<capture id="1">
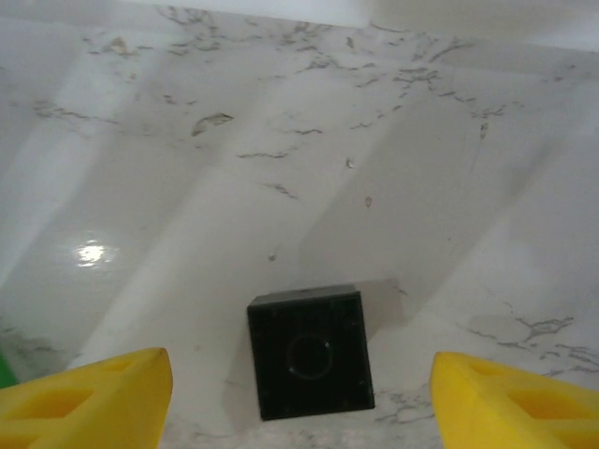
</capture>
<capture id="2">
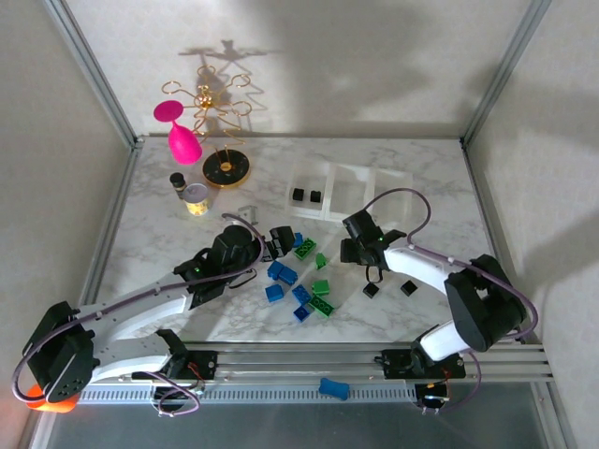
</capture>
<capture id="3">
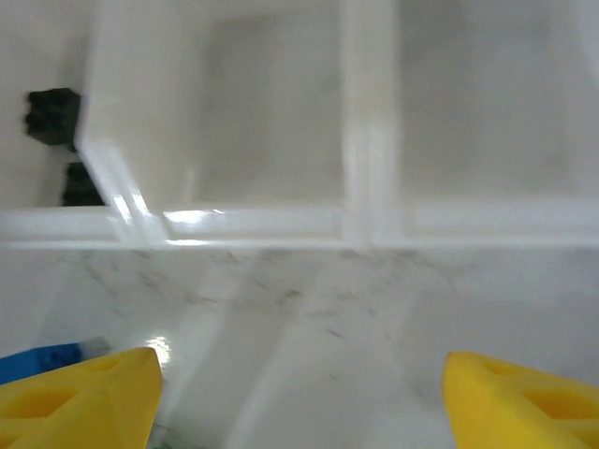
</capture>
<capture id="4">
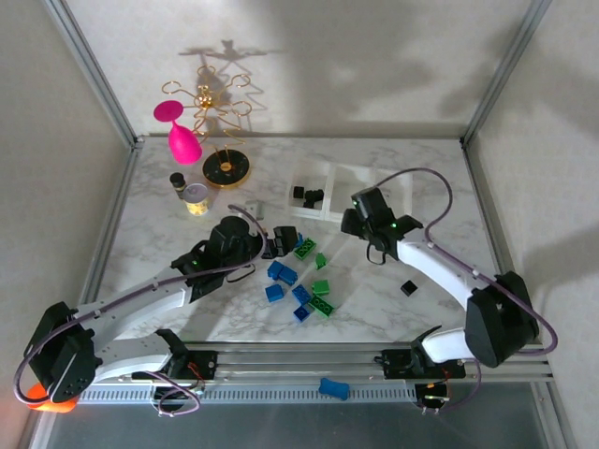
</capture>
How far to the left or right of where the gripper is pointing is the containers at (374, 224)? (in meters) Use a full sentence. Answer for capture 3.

The lateral shift required before the jaws line up with the containers at (374, 224) is 0.034 meters to the right.

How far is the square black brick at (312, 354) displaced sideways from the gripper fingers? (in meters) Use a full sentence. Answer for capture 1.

Taken left-right from the claw, the square black brick at (312, 354) is located 0.003 meters to the right.

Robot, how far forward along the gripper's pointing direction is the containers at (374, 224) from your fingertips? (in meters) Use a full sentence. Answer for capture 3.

The along-axis distance from the fingertips to the containers at (374, 224) works out to 0.088 meters.

